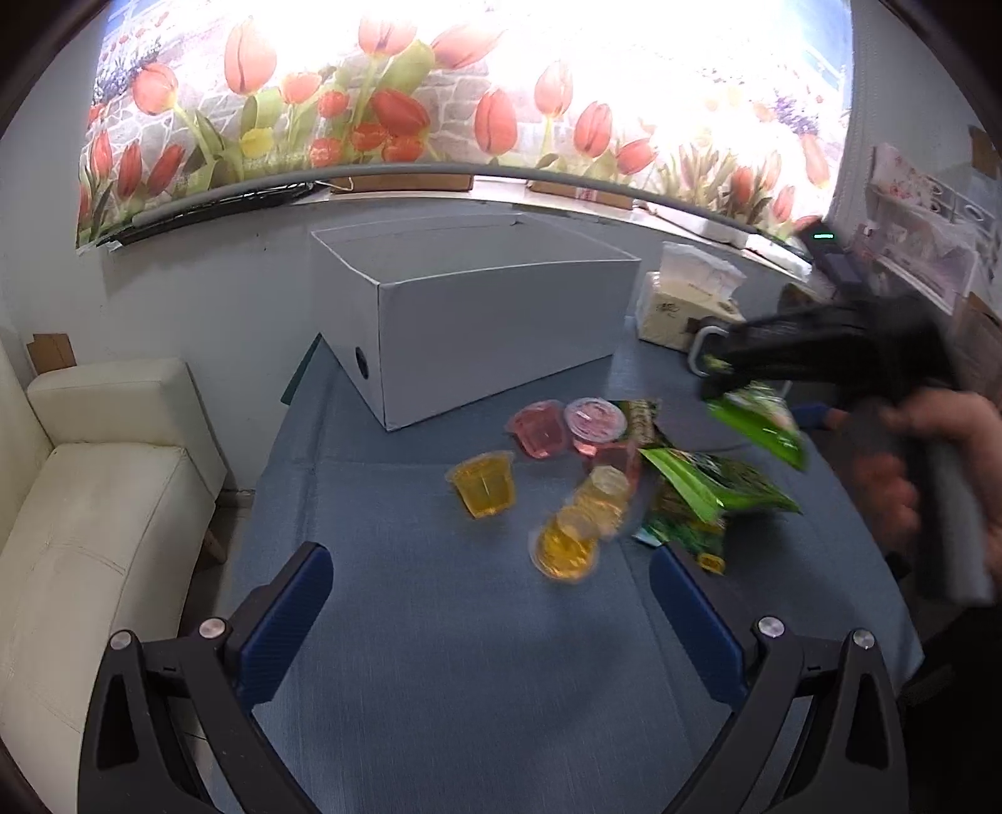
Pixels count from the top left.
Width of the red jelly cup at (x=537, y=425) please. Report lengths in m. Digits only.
0.039

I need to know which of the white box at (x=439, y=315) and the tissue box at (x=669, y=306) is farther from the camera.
tissue box

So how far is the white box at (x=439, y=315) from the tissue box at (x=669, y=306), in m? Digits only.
0.326

